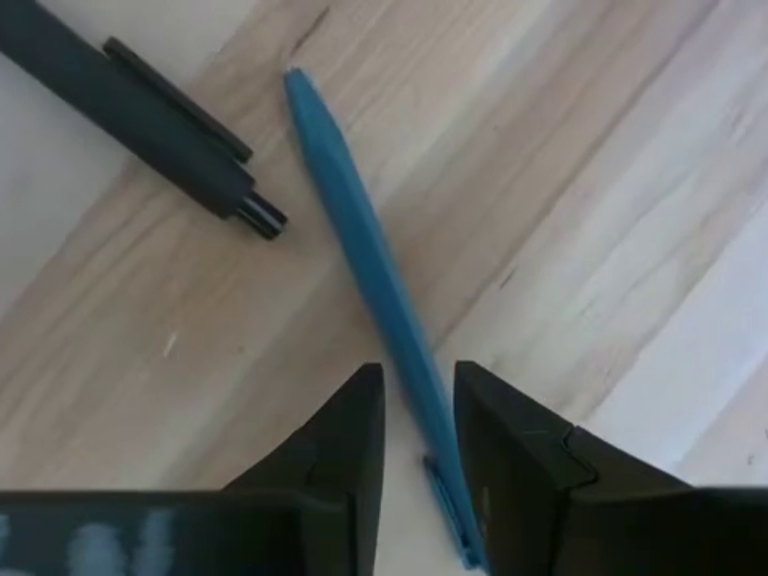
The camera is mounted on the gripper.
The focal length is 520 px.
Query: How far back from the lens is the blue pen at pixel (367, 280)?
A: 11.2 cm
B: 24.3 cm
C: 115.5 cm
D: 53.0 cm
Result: A
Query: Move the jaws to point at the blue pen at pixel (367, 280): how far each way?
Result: left 1.1 cm, then up 1.8 cm
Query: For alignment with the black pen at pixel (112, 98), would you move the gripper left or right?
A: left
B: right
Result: A
